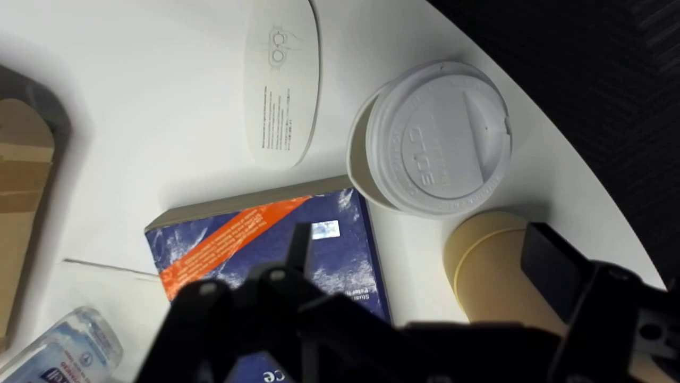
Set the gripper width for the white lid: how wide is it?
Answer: 8.4 centimeters
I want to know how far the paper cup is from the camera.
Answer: 23.4 centimeters
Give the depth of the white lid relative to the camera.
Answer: 21.4 centimeters
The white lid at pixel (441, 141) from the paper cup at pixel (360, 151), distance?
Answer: 4.8 centimeters
